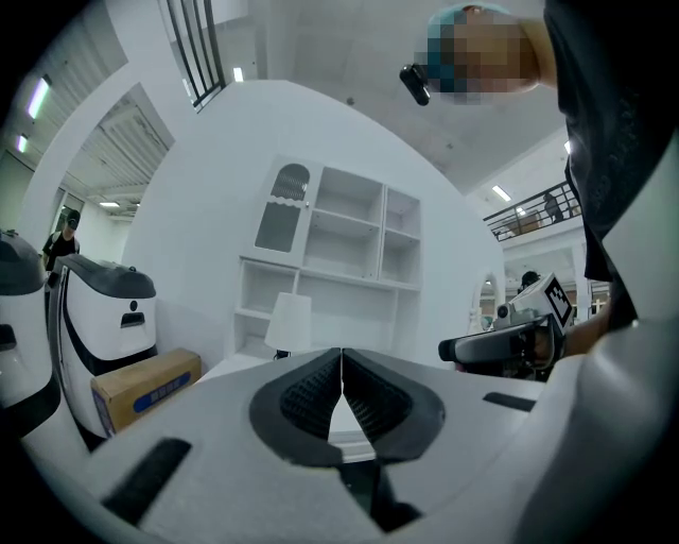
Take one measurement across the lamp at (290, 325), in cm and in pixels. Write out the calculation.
Actual span ≈ 13.0 cm
Edges: (268, 325), (310, 325)
Span in pixels = 310 - 268 = 42 px
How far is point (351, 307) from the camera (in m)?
1.02
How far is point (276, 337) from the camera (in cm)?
44.4
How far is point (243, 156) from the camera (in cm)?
100.5
